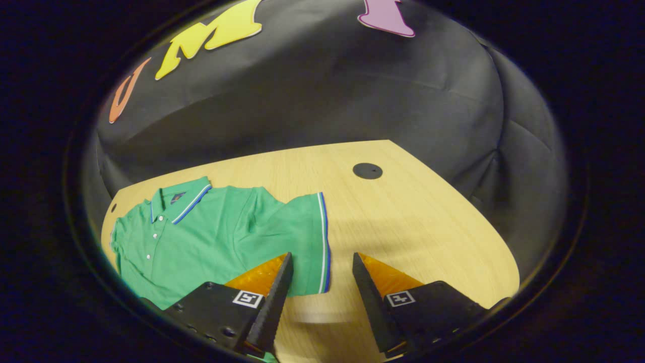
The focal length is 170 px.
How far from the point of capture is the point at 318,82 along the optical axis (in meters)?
0.278

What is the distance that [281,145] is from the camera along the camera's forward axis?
0.383 meters

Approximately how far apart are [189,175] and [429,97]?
65.5cm

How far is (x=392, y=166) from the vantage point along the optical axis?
0.294m

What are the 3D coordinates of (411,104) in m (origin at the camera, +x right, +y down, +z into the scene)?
(0.221, -0.233, 0.315)

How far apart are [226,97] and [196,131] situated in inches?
5.14

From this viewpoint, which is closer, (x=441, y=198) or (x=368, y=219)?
(x=368, y=219)

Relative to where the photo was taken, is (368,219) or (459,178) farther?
(459,178)

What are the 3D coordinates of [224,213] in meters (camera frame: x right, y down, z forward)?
(-0.142, 0.045, 0.195)

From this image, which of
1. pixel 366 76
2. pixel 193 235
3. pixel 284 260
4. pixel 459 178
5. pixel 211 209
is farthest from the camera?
pixel 459 178

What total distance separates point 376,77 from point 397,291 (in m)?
0.409

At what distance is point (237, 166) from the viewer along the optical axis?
1.048 ft

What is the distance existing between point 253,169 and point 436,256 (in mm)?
348

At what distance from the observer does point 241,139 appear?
347 mm

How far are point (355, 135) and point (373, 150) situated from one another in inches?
2.96

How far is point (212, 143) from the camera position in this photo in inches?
13.08

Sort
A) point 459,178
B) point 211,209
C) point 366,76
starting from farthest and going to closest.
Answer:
1. point 459,178
2. point 366,76
3. point 211,209

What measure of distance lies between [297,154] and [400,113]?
28.3 centimetres

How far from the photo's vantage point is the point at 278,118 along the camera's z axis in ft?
1.079

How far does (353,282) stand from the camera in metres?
0.126

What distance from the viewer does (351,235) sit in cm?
17.5

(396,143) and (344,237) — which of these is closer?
(344,237)

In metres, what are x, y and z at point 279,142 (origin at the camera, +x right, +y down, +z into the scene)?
(-0.111, -0.122, 0.376)
